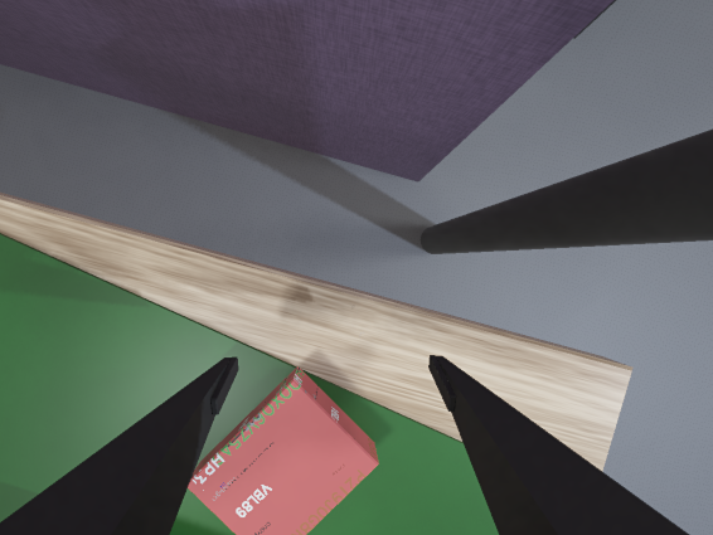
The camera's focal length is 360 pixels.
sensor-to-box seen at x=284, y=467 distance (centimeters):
17.1
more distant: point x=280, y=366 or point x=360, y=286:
point x=360, y=286
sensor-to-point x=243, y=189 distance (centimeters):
110.9
